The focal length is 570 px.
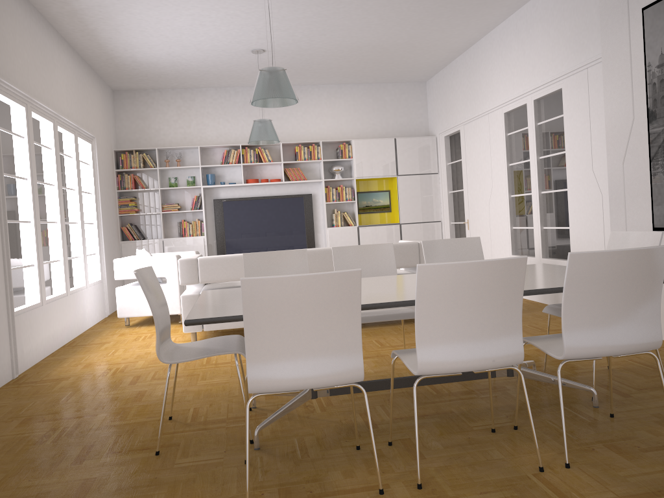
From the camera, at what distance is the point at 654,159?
4547mm

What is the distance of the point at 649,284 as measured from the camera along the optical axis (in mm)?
2505

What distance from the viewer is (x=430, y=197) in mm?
9935

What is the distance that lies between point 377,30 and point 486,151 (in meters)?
2.25

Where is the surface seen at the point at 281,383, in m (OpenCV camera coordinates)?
(-0.20, 0.58, 2.27)

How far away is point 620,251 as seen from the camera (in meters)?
2.39

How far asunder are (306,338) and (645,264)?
148cm

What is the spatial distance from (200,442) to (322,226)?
7059 millimetres

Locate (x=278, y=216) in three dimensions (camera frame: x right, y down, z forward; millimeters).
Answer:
(-908, -340, 9757)

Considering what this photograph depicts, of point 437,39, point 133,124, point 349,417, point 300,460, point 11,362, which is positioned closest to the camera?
point 300,460

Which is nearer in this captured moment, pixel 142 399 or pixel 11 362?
pixel 142 399

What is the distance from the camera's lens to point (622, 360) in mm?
4082

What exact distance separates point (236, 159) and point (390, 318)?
6.23 meters

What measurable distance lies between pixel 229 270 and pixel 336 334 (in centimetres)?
351

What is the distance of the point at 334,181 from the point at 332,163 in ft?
1.04

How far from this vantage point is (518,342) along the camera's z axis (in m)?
2.45

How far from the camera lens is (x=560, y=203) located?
633 centimetres

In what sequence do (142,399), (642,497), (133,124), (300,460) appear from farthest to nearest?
(133,124), (142,399), (300,460), (642,497)

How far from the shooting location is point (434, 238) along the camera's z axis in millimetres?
9961

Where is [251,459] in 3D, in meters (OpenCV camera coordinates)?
(-0.39, 1.07, 2.77)

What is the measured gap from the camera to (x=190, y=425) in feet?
10.8

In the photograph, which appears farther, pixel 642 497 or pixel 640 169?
pixel 640 169
